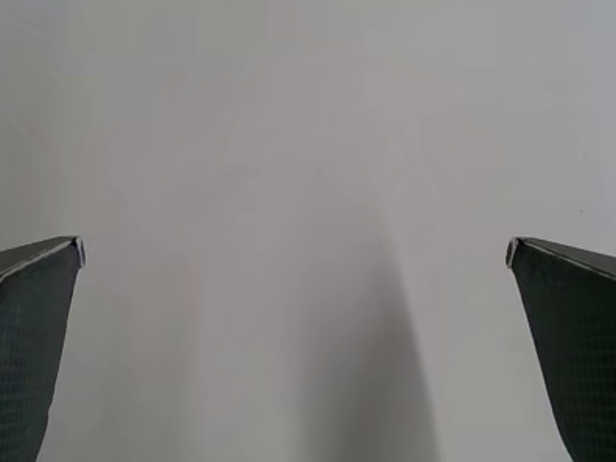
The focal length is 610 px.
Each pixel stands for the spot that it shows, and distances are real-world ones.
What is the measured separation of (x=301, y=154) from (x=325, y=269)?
0.092 ft

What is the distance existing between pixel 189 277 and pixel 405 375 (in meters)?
0.047

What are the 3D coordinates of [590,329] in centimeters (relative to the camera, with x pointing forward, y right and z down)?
(7.9, 3.5, 1.2)

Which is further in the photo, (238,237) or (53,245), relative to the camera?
(238,237)

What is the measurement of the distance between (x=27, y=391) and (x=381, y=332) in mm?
72

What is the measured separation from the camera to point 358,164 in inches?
5.58

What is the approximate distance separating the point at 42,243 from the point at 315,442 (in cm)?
6.0

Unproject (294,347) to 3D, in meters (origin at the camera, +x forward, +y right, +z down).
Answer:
(0.120, -0.003, 0.023)

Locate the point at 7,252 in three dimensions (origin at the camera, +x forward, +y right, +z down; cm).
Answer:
(8.9, -4.6, 0.3)

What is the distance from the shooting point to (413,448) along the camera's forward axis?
0.384 feet

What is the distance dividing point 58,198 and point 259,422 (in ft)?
0.196

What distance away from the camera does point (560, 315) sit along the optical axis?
87 millimetres

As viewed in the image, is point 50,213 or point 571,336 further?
point 50,213

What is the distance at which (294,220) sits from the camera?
5.20 inches

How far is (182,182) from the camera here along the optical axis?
12.9 cm

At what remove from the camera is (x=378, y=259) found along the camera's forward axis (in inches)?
5.22

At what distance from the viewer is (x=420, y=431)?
11.8 cm

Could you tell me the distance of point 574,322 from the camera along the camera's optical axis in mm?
82

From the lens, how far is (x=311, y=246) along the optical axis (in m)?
0.130

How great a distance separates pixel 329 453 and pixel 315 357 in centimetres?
1.8

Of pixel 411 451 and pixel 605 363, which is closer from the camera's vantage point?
pixel 605 363
